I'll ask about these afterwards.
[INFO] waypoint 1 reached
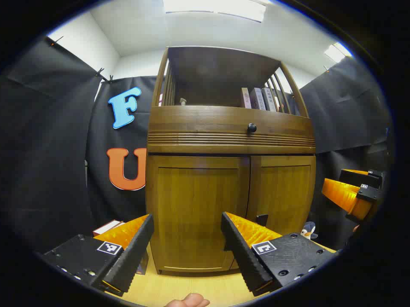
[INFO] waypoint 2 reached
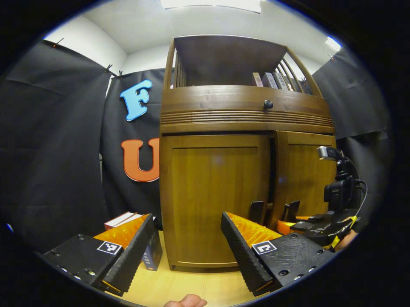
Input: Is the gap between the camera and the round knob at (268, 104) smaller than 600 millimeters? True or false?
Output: True.
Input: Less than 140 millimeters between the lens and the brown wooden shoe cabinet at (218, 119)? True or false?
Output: False.
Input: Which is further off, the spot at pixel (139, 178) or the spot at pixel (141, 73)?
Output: spot at pixel (141, 73)
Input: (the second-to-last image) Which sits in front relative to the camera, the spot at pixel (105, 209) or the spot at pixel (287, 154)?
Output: spot at pixel (287, 154)
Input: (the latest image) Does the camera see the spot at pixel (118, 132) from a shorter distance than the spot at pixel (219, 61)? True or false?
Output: False.
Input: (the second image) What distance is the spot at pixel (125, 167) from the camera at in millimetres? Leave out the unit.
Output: 736
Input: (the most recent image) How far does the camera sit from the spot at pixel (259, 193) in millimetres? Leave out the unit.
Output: 306
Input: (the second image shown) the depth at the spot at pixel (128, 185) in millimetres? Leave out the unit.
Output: 722
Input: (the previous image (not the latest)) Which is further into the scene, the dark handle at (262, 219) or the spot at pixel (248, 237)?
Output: dark handle at (262, 219)
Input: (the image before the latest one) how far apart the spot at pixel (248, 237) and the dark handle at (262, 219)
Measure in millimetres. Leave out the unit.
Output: 317
